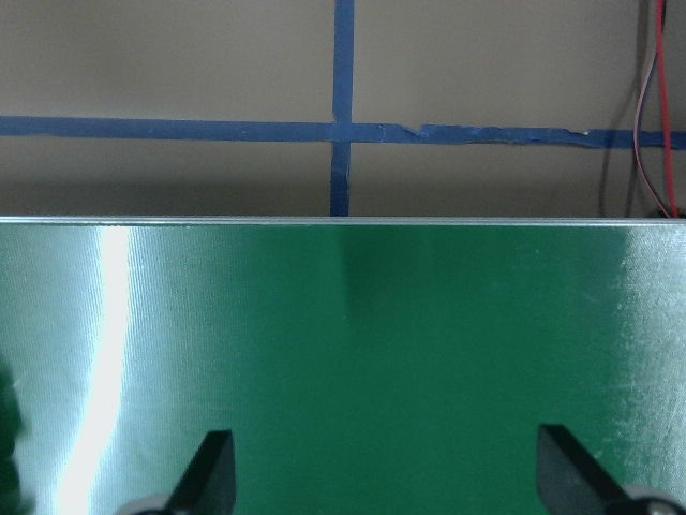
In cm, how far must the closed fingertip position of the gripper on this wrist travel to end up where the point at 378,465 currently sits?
6.9

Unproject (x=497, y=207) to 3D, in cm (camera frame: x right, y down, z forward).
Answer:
(8.3, -2.7, 27.2)

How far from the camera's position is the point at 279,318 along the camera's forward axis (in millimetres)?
209

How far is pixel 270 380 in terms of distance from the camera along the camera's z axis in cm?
21.3

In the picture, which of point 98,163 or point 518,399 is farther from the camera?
point 98,163

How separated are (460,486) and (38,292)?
0.653ft

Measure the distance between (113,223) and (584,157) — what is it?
23.6 centimetres

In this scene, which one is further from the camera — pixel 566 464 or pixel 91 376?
pixel 91 376

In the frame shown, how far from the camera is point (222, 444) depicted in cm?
13.5

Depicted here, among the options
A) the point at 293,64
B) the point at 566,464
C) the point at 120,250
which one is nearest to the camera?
the point at 566,464

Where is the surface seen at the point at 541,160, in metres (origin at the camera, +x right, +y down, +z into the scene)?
(0.106, -0.052, 0.268)

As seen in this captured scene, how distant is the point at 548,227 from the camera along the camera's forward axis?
0.205 meters

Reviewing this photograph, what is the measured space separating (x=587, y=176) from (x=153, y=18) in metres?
0.242

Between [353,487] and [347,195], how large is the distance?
0.471ft

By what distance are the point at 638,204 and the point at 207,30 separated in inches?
9.74

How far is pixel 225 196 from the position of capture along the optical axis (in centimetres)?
26.8

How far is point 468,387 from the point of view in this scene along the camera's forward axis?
216 millimetres

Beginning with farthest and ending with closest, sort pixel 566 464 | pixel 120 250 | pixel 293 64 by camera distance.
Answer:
pixel 293 64, pixel 120 250, pixel 566 464

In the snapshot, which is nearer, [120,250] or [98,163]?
[120,250]

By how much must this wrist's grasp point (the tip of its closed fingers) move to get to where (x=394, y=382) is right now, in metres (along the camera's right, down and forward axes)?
(0.010, -0.004, 0.055)

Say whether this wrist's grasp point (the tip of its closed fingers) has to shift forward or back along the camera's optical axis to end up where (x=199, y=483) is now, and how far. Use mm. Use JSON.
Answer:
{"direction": "back", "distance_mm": 45}

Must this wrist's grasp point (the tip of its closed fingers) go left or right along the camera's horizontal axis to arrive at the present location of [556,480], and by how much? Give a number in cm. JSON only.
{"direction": "right", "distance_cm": 4.4}

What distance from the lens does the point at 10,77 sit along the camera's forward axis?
0.834ft

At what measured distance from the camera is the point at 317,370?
213mm

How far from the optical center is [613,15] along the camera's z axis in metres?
0.256

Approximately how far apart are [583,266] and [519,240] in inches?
1.18

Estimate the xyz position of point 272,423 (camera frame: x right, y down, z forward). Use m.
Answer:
(-0.031, 0.072, 0.216)
